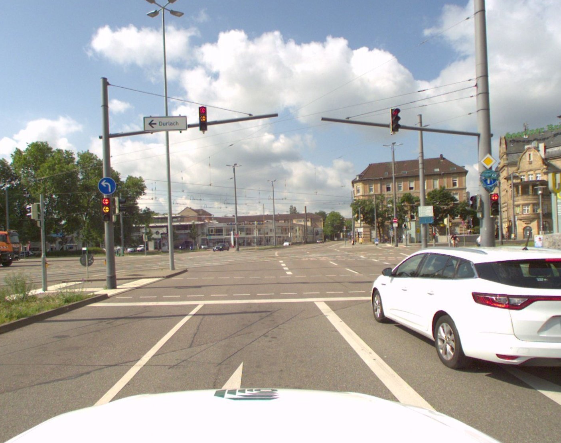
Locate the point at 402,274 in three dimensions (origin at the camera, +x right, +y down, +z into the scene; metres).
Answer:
(2.08, 0.93, 6.96)

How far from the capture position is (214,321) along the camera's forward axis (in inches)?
291

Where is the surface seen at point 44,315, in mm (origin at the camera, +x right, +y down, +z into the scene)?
(-4972, 1951, 7566)

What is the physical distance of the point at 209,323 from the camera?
728 centimetres

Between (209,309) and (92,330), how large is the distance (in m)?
2.93

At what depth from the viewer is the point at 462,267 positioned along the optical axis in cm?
500

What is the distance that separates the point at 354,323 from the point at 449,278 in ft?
8.27

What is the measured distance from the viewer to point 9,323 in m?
6.50

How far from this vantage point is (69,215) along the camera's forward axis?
63.9m

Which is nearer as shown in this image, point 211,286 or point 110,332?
point 110,332

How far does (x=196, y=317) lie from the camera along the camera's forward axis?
778 centimetres

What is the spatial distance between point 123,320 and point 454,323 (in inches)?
230

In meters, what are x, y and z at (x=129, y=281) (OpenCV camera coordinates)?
(-6.50, 2.53, 15.85)

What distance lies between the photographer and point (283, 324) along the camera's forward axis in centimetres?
718

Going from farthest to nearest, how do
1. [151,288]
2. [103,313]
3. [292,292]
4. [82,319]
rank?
[151,288] > [292,292] > [103,313] > [82,319]

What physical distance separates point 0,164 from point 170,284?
66.4m

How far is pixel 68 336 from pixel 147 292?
595cm

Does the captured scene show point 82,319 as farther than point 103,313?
No

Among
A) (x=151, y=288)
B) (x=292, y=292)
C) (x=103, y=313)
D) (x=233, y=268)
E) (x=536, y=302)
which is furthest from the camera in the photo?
(x=233, y=268)

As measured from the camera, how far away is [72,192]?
6137 centimetres

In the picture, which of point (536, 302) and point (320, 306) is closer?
point (536, 302)

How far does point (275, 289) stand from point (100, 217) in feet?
225

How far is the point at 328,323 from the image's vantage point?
724cm
